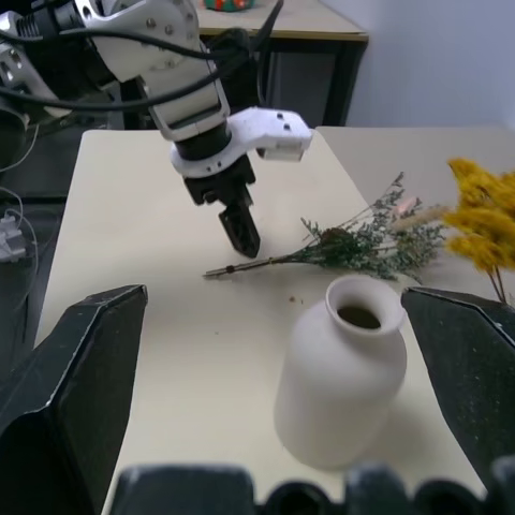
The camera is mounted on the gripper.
I'm wondering whether the bottle vase is less wide than 3.3 centimetres. -> no
How far is the bottle vase from me, looking through this camera, in cm? -> Its depth is about 25.7 centimetres.
